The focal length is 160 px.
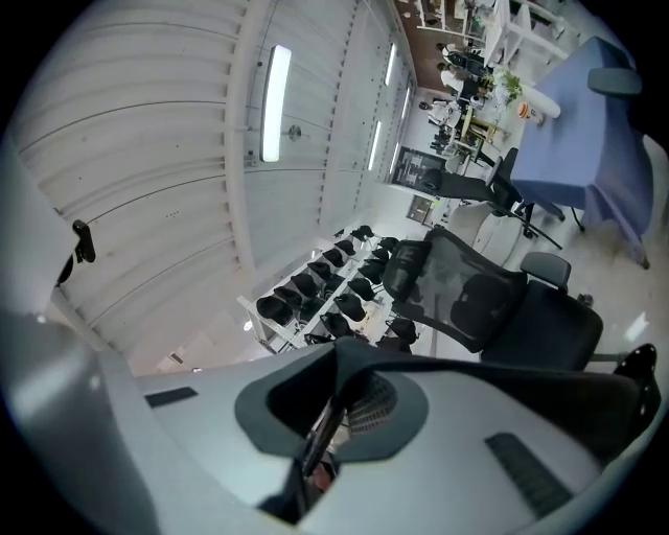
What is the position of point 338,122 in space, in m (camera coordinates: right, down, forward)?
(0.014, -2.675, 2.323)

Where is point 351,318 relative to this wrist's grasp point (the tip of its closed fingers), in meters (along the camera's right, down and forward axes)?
(0.115, 0.328, 1.046)

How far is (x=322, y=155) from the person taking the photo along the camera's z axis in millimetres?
2575

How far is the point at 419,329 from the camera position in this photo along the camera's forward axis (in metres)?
1.14

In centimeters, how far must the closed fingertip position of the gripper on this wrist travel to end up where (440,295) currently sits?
87.5

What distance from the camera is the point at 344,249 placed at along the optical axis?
1.87m

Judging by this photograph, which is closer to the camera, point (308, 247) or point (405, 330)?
point (405, 330)

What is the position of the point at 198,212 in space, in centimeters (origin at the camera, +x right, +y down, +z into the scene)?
(-143.4, -56.6, 127.3)

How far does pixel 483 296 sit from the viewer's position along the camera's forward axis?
61.9cm

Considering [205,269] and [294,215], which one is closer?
[205,269]

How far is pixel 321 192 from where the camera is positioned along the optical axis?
122.49 inches

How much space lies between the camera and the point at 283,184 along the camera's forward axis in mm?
2150

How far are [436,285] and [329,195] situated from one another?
9.732 feet

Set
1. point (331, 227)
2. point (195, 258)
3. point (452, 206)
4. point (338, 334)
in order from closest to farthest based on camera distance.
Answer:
1. point (338, 334)
2. point (195, 258)
3. point (452, 206)
4. point (331, 227)

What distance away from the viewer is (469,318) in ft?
2.18

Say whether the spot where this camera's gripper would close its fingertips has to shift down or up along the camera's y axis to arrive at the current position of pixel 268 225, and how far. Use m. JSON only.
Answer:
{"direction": "up", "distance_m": 0.694}

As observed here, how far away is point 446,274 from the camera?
29.01 inches

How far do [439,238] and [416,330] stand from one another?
29.80 inches

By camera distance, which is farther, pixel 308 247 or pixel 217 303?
pixel 308 247

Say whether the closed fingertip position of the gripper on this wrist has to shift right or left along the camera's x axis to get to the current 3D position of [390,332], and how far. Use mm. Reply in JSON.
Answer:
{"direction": "right", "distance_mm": 402}

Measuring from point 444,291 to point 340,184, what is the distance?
3.47 meters

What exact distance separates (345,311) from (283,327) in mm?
453

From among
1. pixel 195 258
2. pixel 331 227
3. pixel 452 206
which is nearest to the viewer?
pixel 195 258

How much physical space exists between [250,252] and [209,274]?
59.6 centimetres

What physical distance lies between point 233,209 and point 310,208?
1698mm

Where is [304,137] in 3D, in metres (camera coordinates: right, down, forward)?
(-0.505, -2.013, 2.019)

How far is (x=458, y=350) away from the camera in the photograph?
4.064 feet
